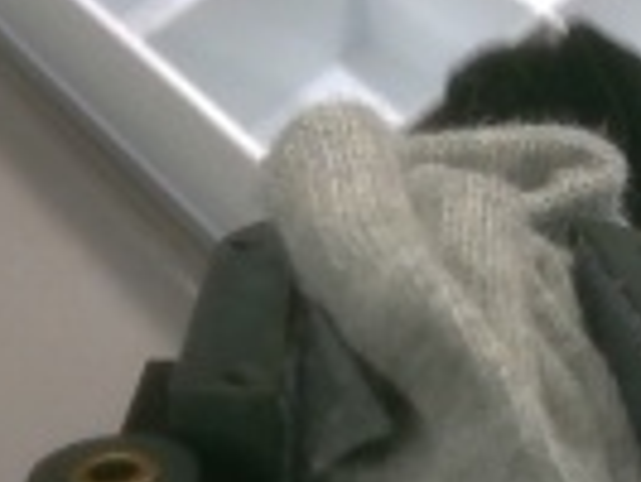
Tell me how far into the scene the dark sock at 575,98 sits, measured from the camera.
8.3 inches
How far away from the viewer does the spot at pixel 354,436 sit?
3.5 inches
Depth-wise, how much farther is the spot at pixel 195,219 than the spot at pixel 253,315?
7.4 inches
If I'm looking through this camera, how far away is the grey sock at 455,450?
3.2 inches
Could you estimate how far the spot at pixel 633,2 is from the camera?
10.3 inches
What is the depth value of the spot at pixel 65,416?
9.9 inches
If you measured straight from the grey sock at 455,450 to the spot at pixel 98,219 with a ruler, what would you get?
8.3 inches
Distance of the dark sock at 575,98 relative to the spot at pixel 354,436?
5.5 inches
